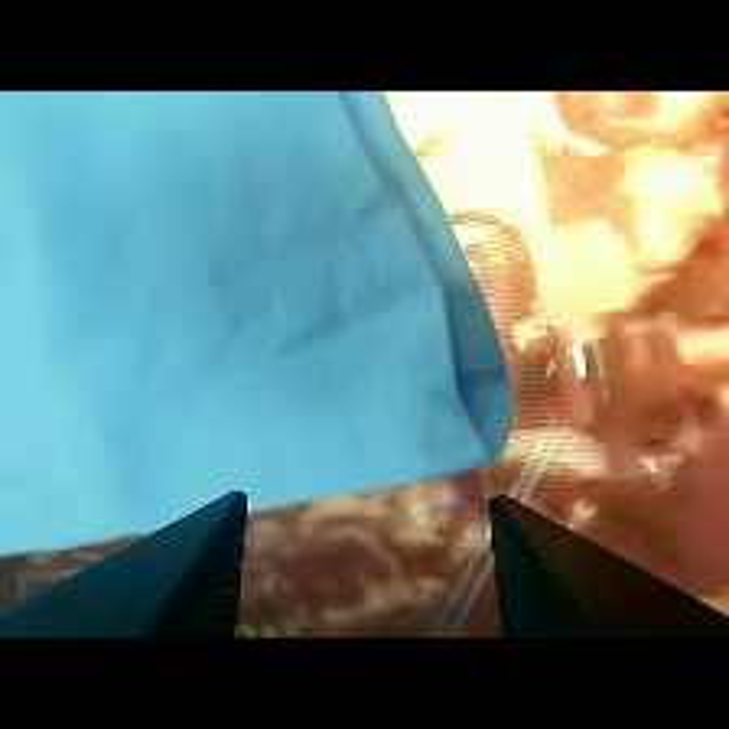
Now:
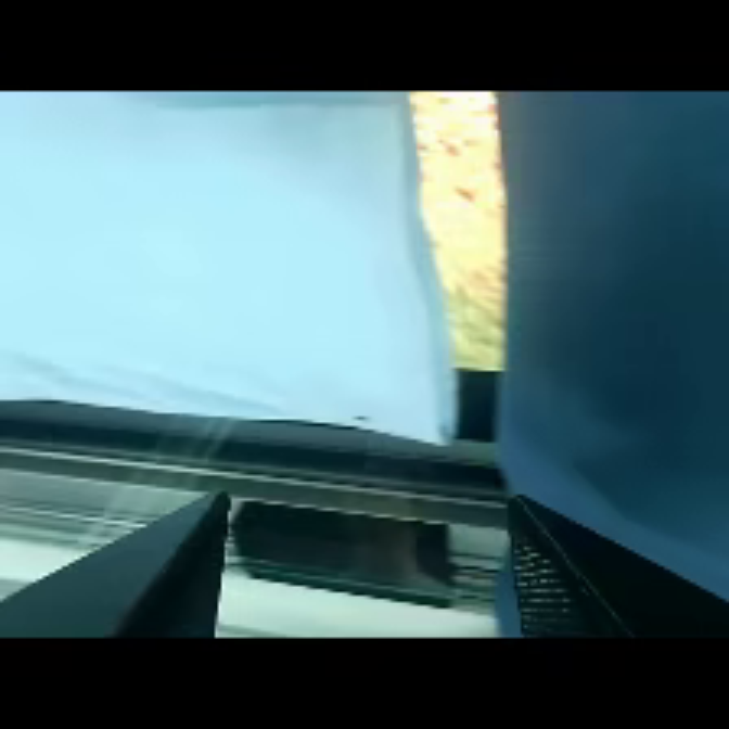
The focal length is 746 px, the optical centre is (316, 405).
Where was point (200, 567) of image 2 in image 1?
on the gripper
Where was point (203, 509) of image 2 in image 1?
on the gripper
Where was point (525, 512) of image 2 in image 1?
on the gripper
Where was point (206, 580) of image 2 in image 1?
on the gripper
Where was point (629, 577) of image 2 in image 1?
on the gripper
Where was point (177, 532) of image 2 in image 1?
on the gripper
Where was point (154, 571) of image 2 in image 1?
on the gripper
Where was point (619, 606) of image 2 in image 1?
on the gripper
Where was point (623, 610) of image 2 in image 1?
on the gripper
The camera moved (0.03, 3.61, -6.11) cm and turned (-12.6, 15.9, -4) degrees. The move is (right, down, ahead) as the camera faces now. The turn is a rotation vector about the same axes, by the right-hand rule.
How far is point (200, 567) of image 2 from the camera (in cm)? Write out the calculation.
Match in image 1: it moves with the camera, so can't triangulate
Depth ≈ 14.8 cm
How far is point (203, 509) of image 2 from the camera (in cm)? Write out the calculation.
Match in image 1: it moves with the camera, so can't triangulate
Depth ≈ 15.4 cm
